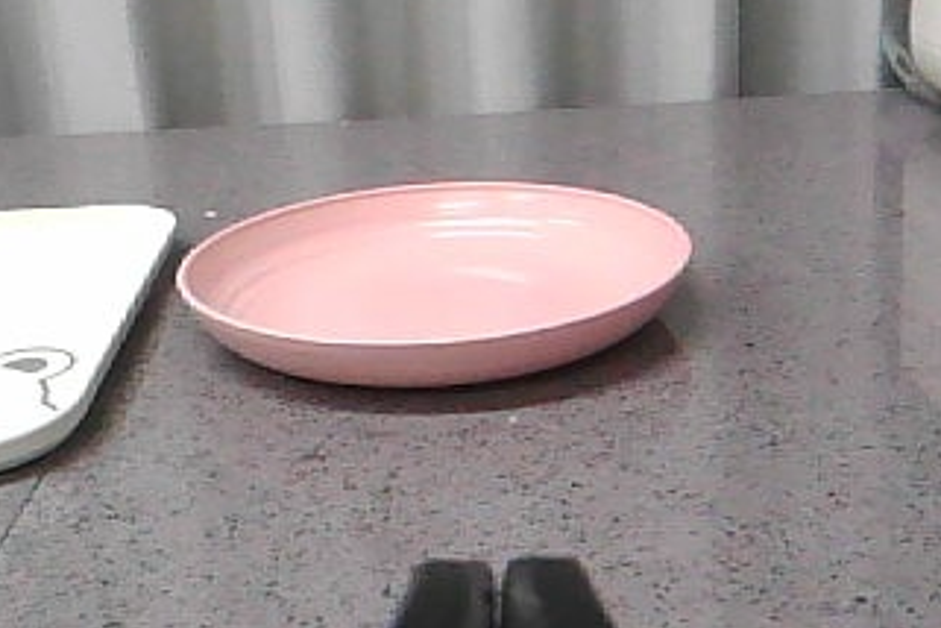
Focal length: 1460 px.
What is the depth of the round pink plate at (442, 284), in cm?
54.0
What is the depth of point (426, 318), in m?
0.552
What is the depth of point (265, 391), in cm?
50.5
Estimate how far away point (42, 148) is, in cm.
88.7
